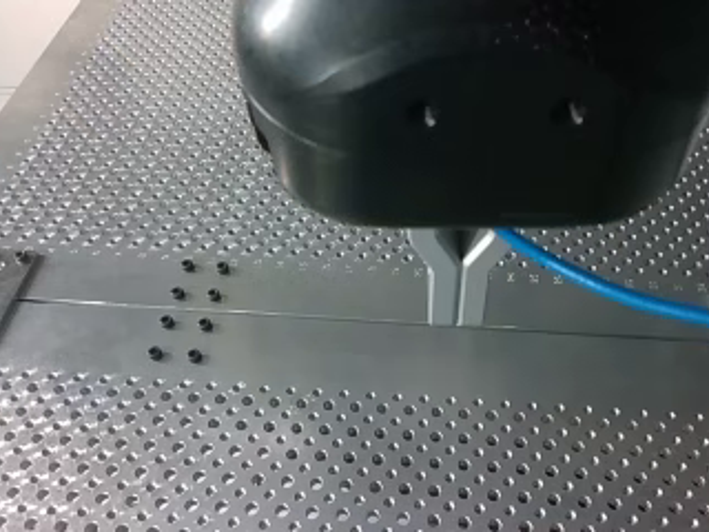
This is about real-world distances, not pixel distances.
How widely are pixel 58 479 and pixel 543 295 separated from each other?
1.264 ft

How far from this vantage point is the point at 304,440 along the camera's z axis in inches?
18.75

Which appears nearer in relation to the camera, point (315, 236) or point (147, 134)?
point (315, 236)

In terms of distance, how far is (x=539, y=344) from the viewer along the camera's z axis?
1.707ft

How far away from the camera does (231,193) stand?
64.9 centimetres

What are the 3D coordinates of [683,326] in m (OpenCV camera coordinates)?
(0.265, 0.049, 0.525)

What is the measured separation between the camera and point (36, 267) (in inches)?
23.43

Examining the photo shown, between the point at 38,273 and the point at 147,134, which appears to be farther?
the point at 147,134

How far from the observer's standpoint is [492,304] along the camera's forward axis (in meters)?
0.548

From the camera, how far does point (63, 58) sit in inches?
31.81

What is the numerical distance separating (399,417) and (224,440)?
12.5cm

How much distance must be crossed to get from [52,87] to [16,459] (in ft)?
1.475

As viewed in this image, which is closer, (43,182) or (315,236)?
(315,236)

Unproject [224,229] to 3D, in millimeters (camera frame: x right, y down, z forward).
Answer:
(-116, -33, 618)

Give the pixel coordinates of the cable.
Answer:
[634,298]

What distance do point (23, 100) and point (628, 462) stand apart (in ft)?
2.284

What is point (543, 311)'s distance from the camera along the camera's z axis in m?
0.541

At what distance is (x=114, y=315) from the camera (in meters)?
0.558
